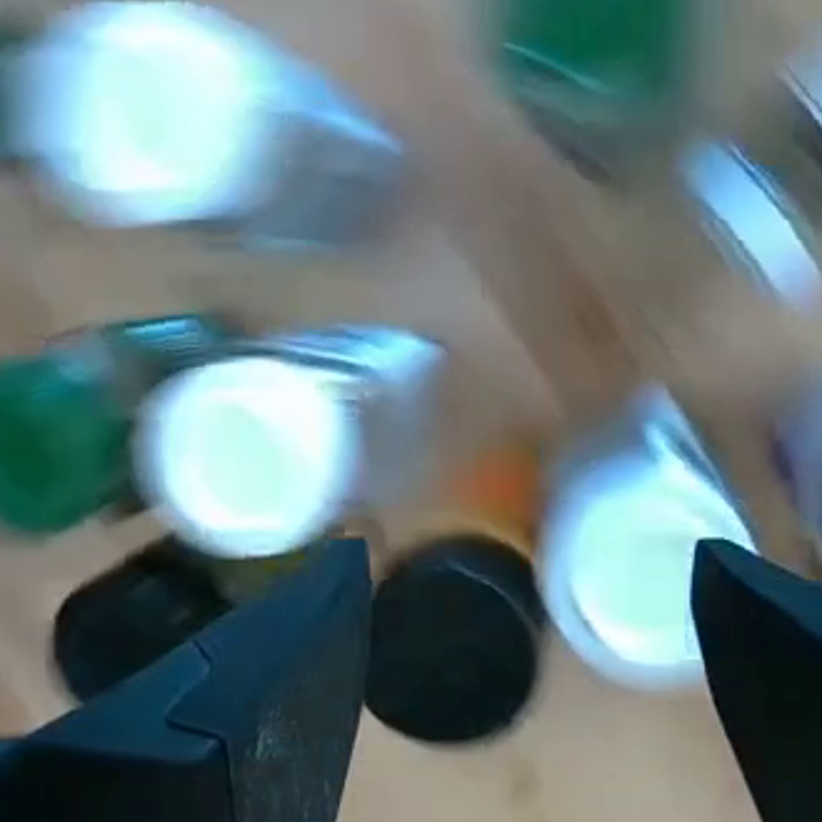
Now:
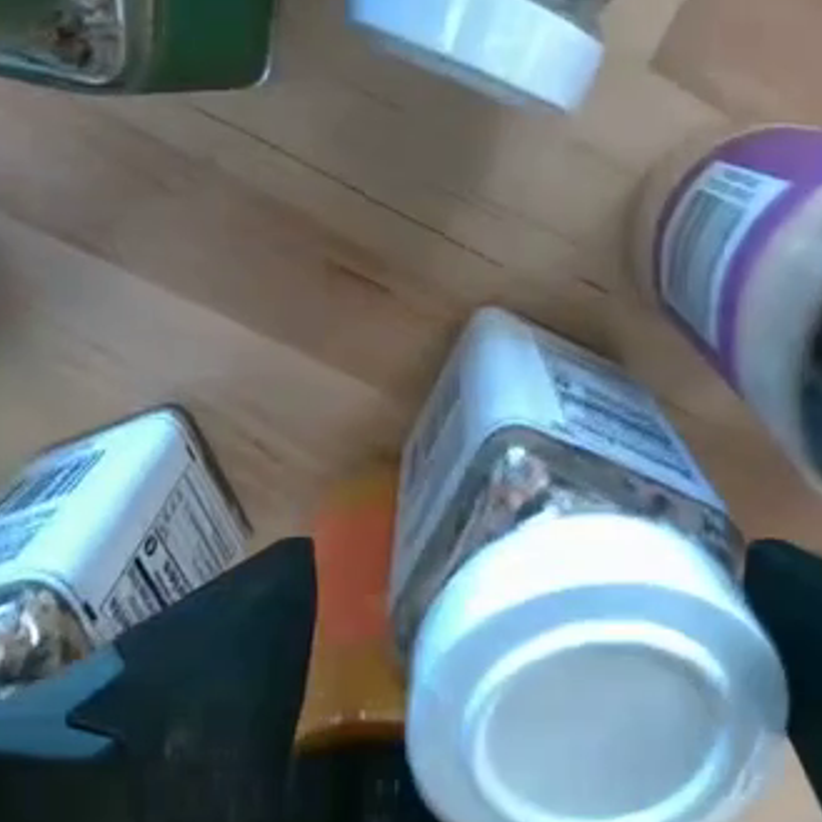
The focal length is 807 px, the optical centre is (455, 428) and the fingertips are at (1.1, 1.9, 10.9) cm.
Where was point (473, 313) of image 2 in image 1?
[645, 384]
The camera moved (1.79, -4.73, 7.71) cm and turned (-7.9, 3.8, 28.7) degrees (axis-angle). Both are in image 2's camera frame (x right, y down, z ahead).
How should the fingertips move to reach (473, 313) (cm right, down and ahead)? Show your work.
Match in image 1: (645, 384)
Lens distortion: small
Without the rotation = (645, 384) rotated by (7.9, -3.8, -28.7) degrees = (523, 202)
Shift in y = 202 - 313 = -111 px
Pixels from centre = 202 - 428 = -226 px
Depth = (focal length · move down - pixels from centre · move ahead) / shift = (807 · (-4.73) - (-226) · 7.71) / (-111) = (-3817.11 - (-1742.46)) / (-111) = -2074.65 / (-111) = 18.7 cm
Right of the camera = (x - centre x) · depth / focal length = (473 - 455) · 18.7 / 807 = 0.4 cm
Down from the camera = (y - centre y) · depth / focal length = (313 - 428) · 18.7 / 807 = -2.7 cm
Offset = (right, down, depth) - fingertips = (0.4, -2.7, 18.7) - (1.1, 1.9, 10.9) = (-0.7, -4.6, 7.8) cm
If I closed now, would that point be between the fingertips? no
